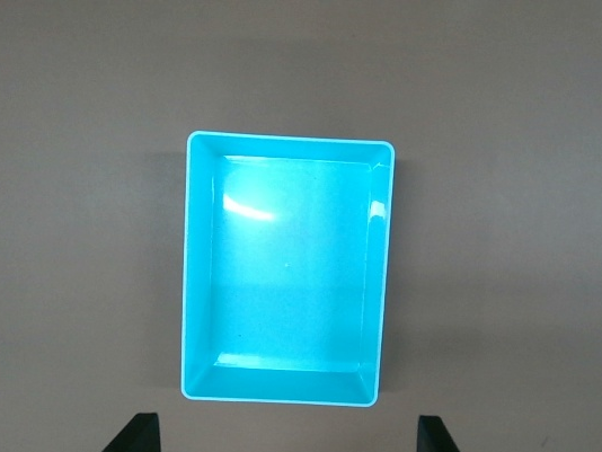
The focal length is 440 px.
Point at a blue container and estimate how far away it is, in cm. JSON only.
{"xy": [288, 213], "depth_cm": 61.5}
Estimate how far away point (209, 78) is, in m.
0.592
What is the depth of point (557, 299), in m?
0.638
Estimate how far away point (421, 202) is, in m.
0.618
